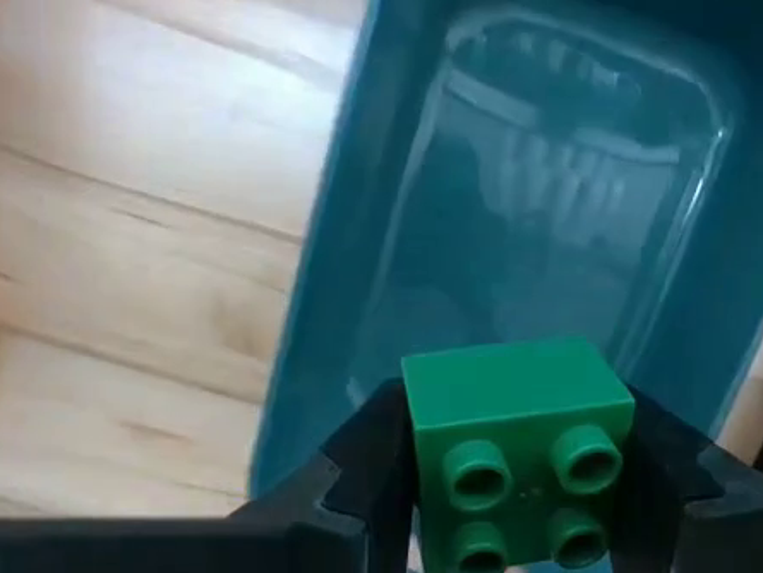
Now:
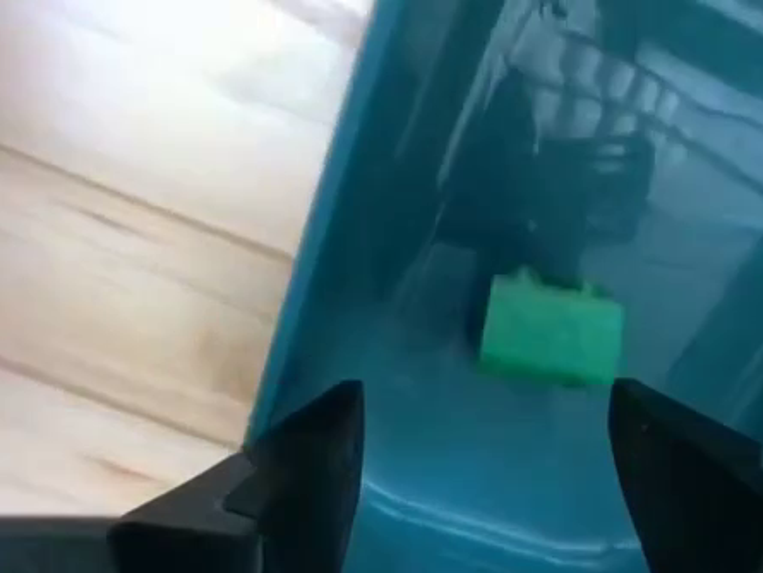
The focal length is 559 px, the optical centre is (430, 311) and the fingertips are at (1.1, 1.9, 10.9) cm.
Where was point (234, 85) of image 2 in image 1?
[228, 110]
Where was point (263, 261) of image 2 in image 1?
[259, 239]
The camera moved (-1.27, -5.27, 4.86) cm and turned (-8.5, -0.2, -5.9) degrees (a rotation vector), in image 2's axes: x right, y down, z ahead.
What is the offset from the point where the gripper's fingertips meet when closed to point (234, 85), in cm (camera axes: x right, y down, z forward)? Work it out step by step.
In image 1: (228, 110)
Lens distortion: small
Corrected for the turn = (228, 110) rotated by (8.5, 0.2, 5.9) degrees = (244, -11)
Parallax in y = -11 - 85 = -96 px
Pixels from centre = -11 - 311 = -322 px
Depth = (focal length × move down - pixels from centre × move ahead) / parallax = (559 × (-5.27) - (-322) × 4.86) / (-96) = (-2945.93 - (-1564.92)) / (-96) = -1381.01 / (-96) = 14.4 cm
Right of the camera = (x - centre x) × depth / focal length = (234 - 430) × 14.4 / 559 = -5.0 cm
Down from the camera = (y - centre y) × depth / focal length = (85 - 311) × 14.4 / 559 = -5.8 cm
Offset = (right, down, depth) - fingertips = (-5.0, -5.8, 14.4) - (1.1, 1.9, 10.9) = (-6.1, -7.7, 3.5) cm
Would the fingertips close on that exact spot? no
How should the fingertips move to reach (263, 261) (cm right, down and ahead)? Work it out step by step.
In image 1: (259, 239)
Lens distortion: small
Corrected for the turn = (259, 239) rotated by (8.5, 0.2, 5.9) degrees = (268, 135)
Parallax in y = 135 - 261 = -126 px
Pixels from centre = 135 - 311 = -176 px
Depth = (focal length × move down - pixels from centre × move ahead) / parallax = (559 × (-5.27) - (-176) × 4.86) / (-126) = (-2945.93 - (-855.36)) / (-126) = -2090.57 / (-126) = 16.6 cm
Right of the camera = (x - centre x) × depth / focal length = (263 - 430) × 16.6 / 559 = -5.0 cm
Down from the camera = (y - centre y) × depth / focal length = (261 - 311) × 16.6 / 559 = -1.5 cm
Offset = (right, down, depth) - fingertips = (-5.0, -1.5, 16.6) - (1.1, 1.9, 10.9) = (-6.1, -3.4, 5.7) cm
Would the fingertips close on that exact spot? no
